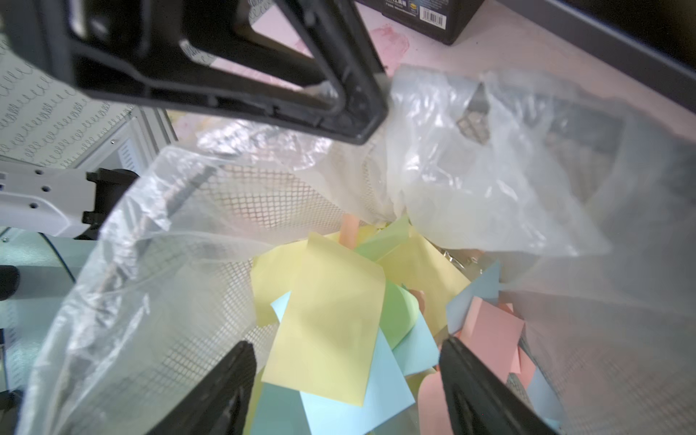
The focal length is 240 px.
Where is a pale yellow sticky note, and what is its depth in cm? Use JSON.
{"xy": [320, 358], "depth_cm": 12.5}
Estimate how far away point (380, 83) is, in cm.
7.5
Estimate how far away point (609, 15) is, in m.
0.168
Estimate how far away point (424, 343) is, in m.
0.138
